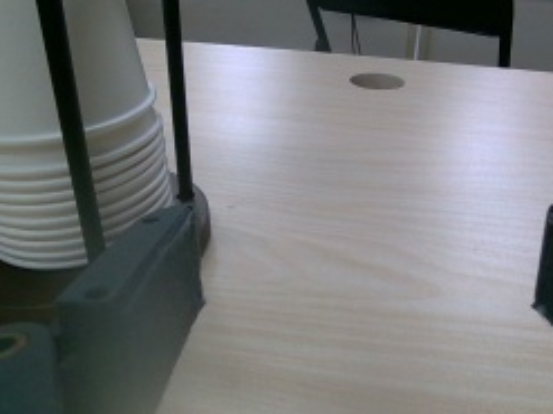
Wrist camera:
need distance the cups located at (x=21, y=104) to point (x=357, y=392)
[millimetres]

143 mm

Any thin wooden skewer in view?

Nope

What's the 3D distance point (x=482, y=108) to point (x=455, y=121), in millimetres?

42 mm

